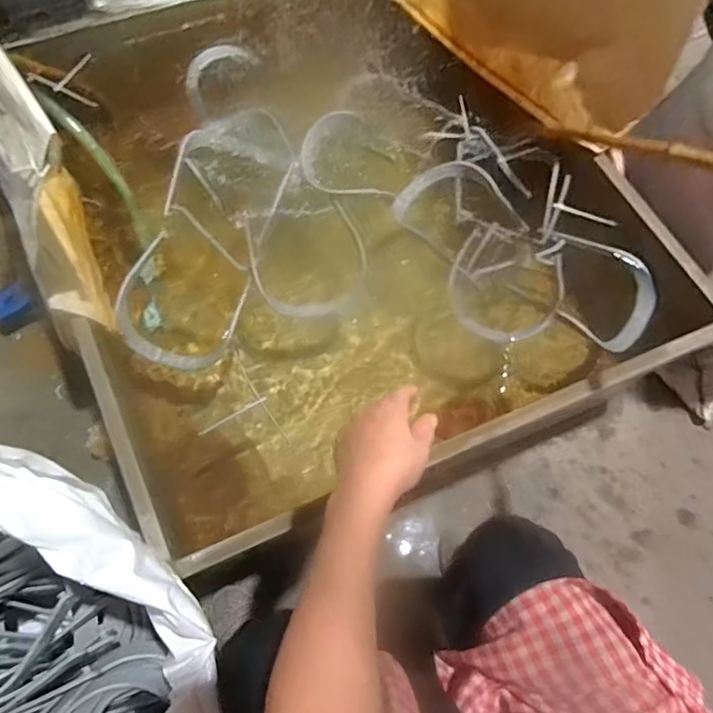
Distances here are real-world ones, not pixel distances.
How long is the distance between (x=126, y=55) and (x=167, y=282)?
0.428 meters

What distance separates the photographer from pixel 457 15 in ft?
3.449

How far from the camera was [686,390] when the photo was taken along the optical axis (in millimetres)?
1001

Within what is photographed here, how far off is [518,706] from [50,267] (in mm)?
708

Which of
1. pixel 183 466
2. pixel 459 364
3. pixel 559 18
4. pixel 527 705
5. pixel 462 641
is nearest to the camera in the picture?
pixel 527 705

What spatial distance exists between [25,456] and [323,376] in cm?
52.1

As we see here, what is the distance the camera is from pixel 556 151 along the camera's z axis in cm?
92.9

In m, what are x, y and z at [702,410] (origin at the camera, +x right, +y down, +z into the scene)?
(0.616, 0.106, 0.993)

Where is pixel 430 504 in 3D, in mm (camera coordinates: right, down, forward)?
(121, 251, 860)

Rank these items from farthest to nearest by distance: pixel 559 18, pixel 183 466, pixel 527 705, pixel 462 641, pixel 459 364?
pixel 559 18 > pixel 459 364 > pixel 183 466 > pixel 462 641 > pixel 527 705

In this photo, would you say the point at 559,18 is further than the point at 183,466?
Yes

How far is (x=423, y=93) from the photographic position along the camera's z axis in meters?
0.977

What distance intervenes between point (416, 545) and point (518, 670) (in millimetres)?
416

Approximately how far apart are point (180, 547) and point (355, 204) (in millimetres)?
589

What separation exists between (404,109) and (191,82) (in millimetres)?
358

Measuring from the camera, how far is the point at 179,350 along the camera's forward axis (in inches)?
34.31

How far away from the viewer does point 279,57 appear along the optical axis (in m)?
0.996

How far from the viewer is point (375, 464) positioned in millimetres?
396

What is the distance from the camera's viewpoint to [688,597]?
0.855 m

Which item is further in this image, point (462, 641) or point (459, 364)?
point (459, 364)

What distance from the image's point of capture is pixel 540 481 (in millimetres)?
931

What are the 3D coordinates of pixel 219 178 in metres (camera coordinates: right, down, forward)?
(-0.223, -0.275, 0.866)

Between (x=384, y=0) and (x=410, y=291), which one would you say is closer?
(x=410, y=291)
